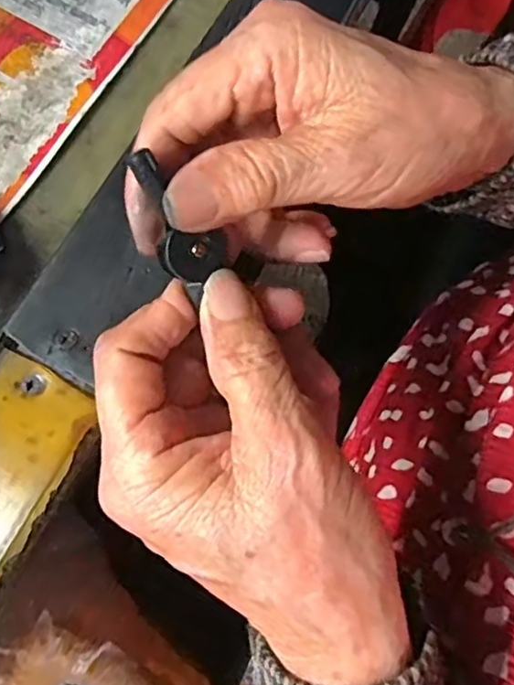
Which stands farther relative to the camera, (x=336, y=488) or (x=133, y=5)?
(x=133, y=5)

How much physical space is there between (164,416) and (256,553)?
44 millimetres

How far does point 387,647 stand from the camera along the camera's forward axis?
17.4cm

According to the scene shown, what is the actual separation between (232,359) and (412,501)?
158 millimetres

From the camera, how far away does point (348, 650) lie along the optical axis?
0.556 feet

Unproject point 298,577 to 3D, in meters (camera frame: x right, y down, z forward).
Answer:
(0.010, 0.059, 0.165)

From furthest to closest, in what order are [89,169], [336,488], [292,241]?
[89,169]
[292,241]
[336,488]

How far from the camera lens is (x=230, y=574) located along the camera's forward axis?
0.17 m

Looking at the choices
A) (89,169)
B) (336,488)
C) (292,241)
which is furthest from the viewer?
(89,169)

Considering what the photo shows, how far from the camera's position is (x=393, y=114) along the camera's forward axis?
173mm

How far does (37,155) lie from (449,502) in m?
0.23

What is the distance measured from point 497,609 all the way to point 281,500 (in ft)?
0.38

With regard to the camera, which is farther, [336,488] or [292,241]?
[292,241]

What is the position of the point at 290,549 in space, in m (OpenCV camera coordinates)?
(0.008, 0.052, 0.165)

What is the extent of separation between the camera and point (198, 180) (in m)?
0.17

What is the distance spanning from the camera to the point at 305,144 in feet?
0.56

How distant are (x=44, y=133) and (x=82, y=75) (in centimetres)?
3.2

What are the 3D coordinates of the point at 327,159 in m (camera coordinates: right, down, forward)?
(0.020, -0.052, 0.171)

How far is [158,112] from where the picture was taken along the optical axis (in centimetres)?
17.6

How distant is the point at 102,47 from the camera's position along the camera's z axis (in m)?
0.25

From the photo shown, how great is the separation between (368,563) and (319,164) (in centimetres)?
10.8

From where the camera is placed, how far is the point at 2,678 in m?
0.33

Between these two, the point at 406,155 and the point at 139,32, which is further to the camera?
the point at 139,32
